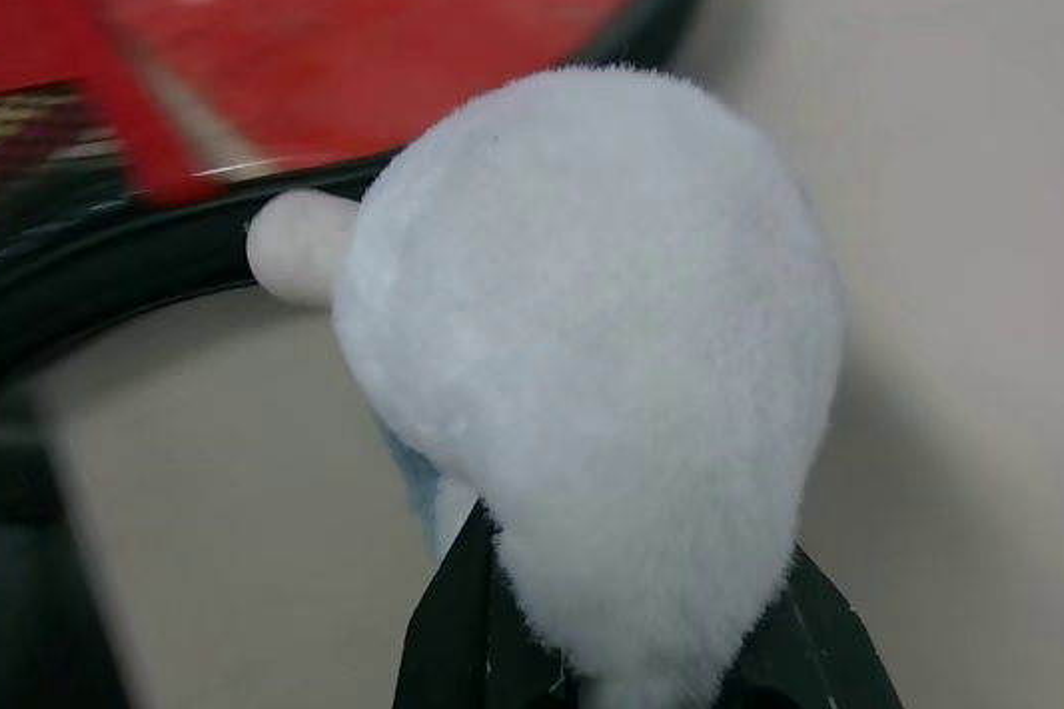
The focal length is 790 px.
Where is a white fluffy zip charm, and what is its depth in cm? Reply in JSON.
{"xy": [589, 362], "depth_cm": 6.2}
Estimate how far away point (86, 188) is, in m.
0.152
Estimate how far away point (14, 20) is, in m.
0.167
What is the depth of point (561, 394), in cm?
6.3
